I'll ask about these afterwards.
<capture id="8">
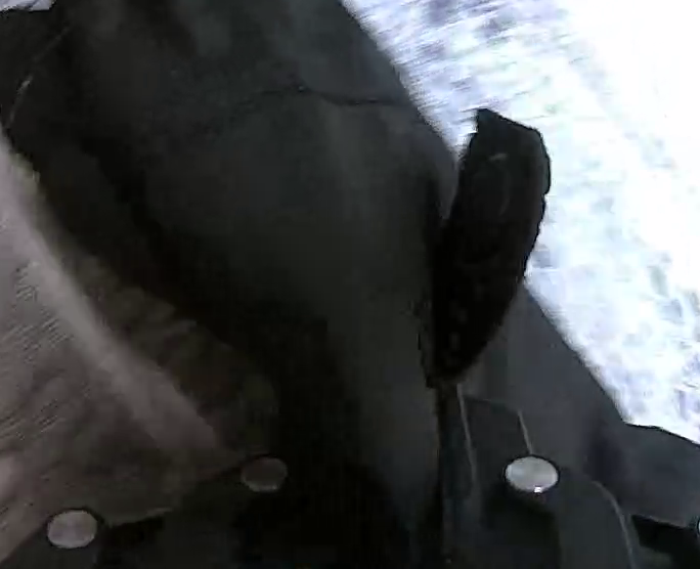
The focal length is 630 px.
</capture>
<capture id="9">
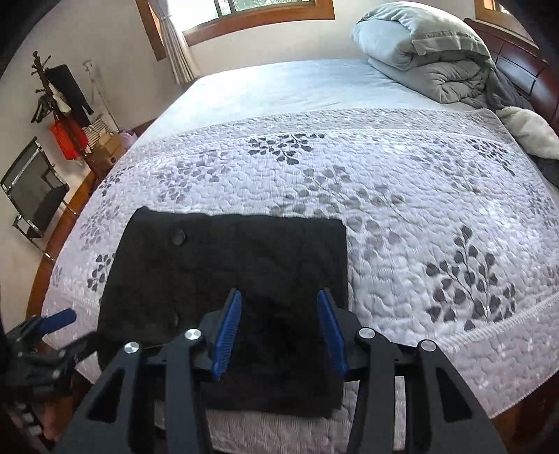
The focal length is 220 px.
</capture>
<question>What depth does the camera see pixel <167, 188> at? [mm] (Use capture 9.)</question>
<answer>432</answer>
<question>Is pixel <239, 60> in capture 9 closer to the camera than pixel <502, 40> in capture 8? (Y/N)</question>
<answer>N</answer>
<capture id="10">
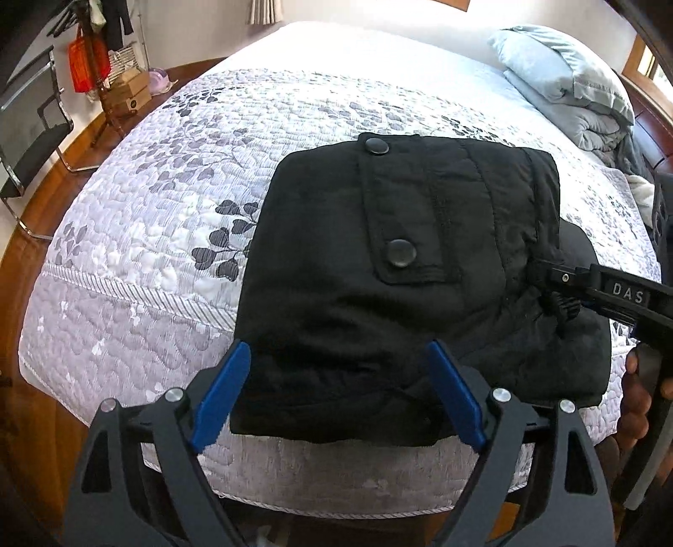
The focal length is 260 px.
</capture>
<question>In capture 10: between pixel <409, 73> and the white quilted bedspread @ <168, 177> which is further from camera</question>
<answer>pixel <409, 73></answer>
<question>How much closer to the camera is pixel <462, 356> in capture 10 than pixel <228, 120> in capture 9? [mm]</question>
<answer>479</answer>
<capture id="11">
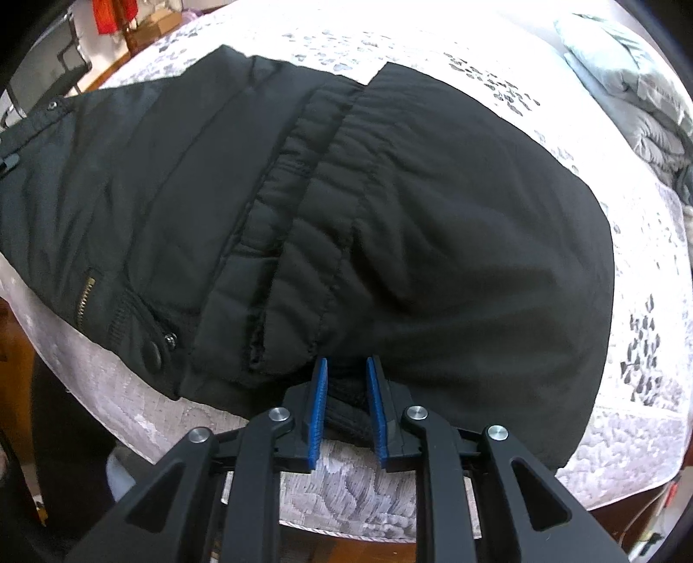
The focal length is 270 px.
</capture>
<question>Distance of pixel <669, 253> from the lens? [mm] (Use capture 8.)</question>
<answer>490</answer>
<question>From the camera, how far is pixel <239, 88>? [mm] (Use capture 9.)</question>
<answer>816</answer>
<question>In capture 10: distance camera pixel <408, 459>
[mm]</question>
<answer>155</answer>
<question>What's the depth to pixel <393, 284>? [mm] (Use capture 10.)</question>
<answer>140</answer>
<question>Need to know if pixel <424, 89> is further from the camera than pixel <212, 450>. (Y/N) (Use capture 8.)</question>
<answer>Y</answer>
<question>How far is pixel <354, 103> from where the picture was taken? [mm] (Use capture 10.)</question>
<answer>387</answer>
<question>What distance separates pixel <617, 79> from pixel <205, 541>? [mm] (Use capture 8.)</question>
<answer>668</answer>
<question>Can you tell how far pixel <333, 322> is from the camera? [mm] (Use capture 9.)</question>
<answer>87</answer>
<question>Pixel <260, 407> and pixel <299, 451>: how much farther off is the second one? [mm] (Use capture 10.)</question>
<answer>24</answer>
